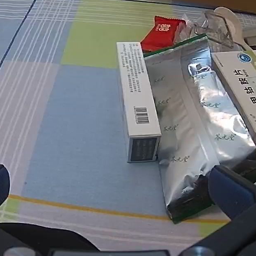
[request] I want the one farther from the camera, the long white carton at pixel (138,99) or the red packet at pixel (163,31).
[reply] The red packet
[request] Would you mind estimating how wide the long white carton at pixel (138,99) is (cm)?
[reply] About 2.8 cm
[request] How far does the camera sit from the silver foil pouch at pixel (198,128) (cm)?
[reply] About 23.6 cm
